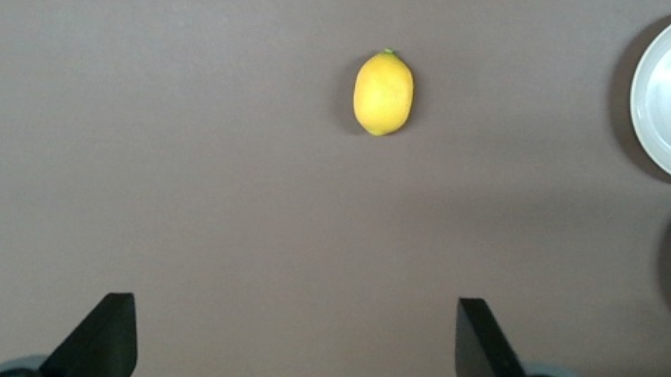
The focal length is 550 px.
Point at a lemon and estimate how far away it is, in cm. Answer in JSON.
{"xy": [383, 93], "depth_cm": 55.8}
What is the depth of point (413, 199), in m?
0.621
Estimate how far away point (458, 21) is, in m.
0.605
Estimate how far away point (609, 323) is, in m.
0.619
